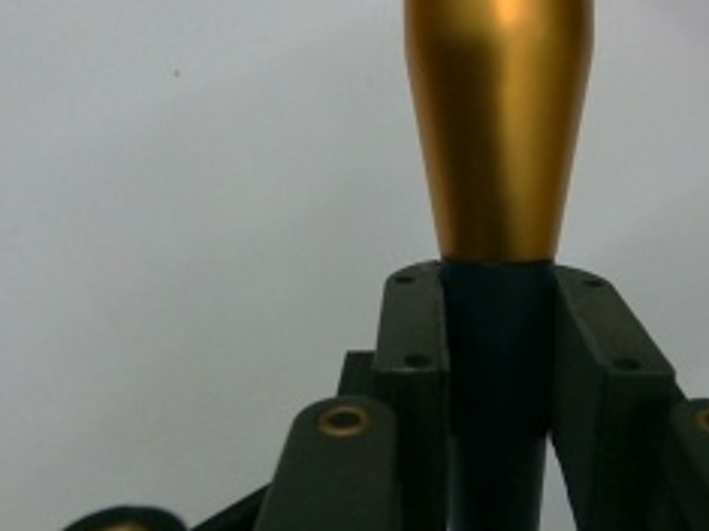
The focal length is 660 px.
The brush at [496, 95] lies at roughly 7.4 centimetres from the camera.
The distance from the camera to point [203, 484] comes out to 18.8 centimetres.
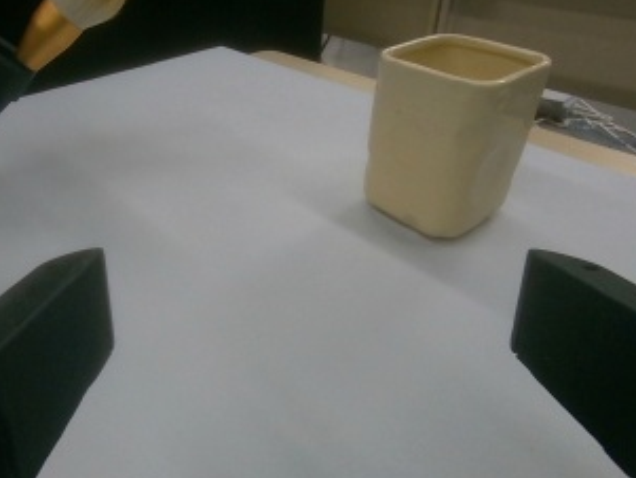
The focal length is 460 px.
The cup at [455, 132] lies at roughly 26.7 centimetres from the camera.
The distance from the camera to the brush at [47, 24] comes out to 27.7 centimetres.
